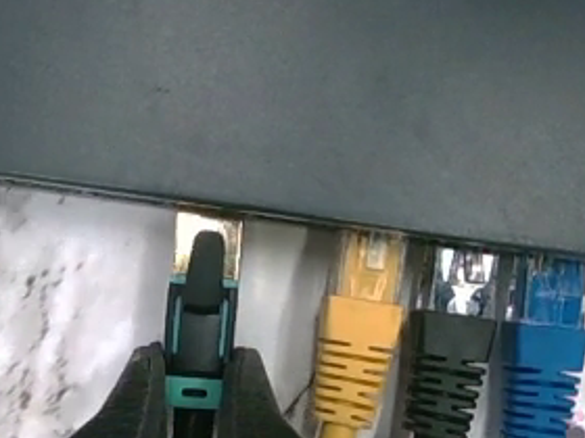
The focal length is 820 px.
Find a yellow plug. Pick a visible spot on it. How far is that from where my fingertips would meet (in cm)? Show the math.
Where the fingertips would meet: at (201, 368), depth ≈ 14.9 cm
Yellow plug: at (364, 315), depth ≈ 14.0 cm
Forward = object depth - fingertip depth = 14.0 - 14.9 = -0.9 cm
Right of the fingertips ≈ 2.8 cm
Down from the fingertips ≈ -1.0 cm
Total distance = sqrt(forward^2 + right^2 + down^2) = sqrt((-0.9)^2 + 2.8^2 + (-1.0)^2) = 3.1 cm
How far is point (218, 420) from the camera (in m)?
0.125
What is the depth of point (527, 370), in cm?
14.3
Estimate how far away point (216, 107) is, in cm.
13.1
